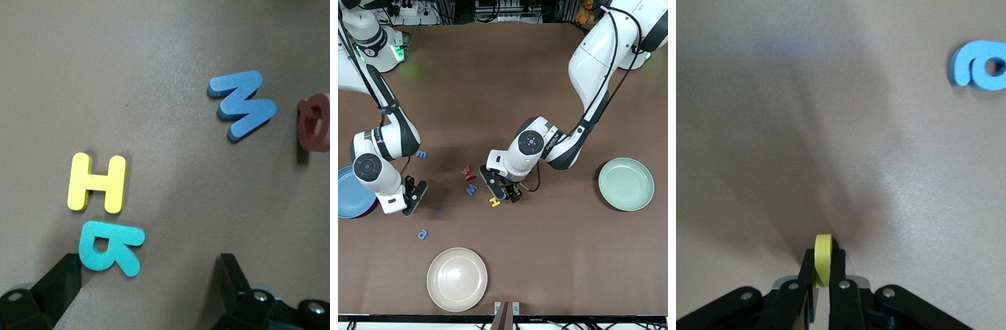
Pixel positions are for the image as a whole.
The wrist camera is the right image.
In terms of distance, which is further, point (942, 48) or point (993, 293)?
point (993, 293)

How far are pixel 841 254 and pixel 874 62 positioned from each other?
10.8 centimetres

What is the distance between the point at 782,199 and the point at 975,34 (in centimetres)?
14.0

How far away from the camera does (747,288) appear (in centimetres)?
11.2

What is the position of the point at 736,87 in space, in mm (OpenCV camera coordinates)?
(-57, -42, 145)

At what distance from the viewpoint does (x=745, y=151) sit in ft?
0.49

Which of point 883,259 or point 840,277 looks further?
point 883,259

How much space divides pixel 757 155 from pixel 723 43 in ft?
0.20

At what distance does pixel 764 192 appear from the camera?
0.15 meters

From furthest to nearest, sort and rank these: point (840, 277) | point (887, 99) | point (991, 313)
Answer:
point (991, 313) → point (887, 99) → point (840, 277)

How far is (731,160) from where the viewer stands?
151mm

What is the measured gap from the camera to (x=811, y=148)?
15.0 cm

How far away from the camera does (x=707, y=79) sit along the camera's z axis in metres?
0.14

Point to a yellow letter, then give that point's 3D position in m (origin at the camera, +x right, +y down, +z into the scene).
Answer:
(823, 265), at (-0.009, 0.054, 0.142)

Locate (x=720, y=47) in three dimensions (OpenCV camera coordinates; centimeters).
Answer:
(-6.4, -6.3, 14.2)

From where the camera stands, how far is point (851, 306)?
0.319ft

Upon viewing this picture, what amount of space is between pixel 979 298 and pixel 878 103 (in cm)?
13.7

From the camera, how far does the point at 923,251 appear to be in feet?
0.53
